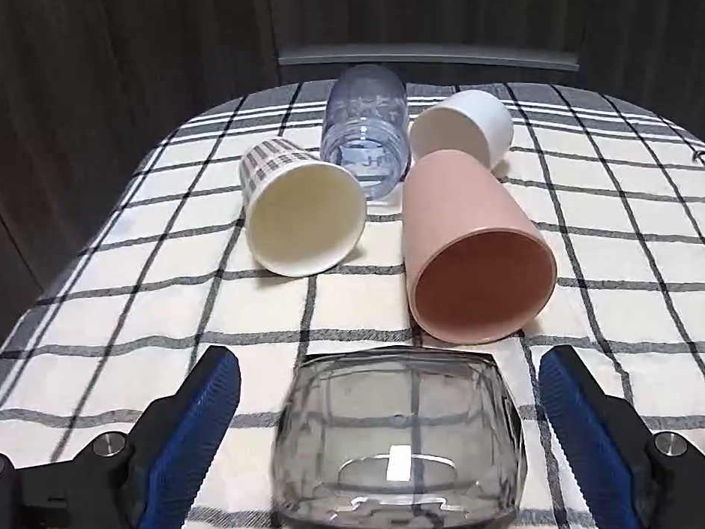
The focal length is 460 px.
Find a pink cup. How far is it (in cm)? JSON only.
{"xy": [479, 264], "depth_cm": 24.1}
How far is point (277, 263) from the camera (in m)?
0.27
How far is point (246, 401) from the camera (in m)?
0.21
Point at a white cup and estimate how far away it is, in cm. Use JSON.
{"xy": [304, 206], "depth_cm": 26.5}
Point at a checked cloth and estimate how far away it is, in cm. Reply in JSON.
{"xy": [676, 298], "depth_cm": 25.6}
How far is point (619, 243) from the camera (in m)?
0.30
